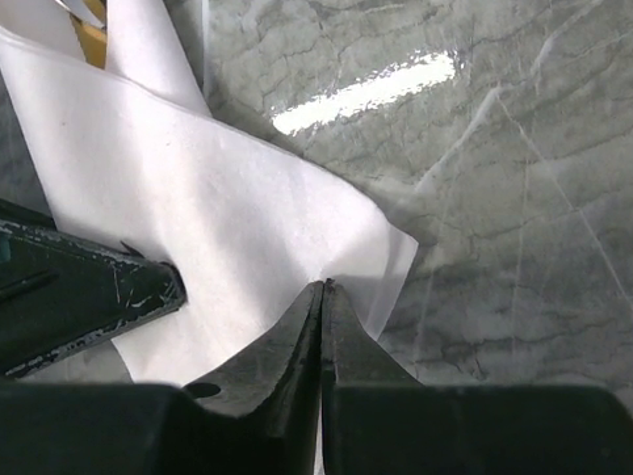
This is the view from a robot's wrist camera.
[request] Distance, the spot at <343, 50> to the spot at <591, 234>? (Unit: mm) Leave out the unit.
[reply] 76
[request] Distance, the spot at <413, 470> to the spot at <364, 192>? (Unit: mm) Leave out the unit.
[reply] 112
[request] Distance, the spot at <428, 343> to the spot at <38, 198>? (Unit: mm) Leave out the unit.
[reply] 158
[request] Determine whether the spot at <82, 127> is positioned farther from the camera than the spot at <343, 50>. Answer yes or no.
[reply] Yes
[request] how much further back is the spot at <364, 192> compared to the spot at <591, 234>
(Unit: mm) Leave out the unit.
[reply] 24
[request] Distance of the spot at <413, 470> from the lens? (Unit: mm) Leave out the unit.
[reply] 30
